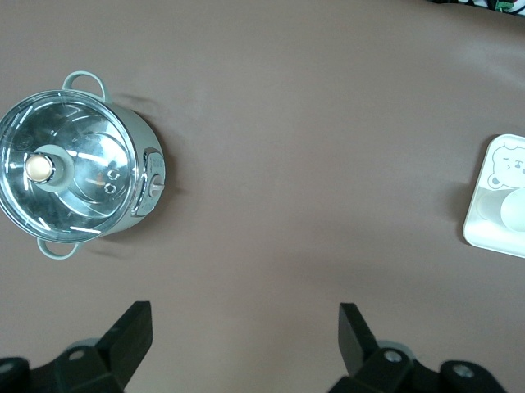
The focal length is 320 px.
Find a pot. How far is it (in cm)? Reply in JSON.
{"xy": [83, 171], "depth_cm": 56.1}
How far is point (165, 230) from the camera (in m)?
0.641
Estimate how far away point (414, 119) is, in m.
0.604
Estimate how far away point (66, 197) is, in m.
0.556
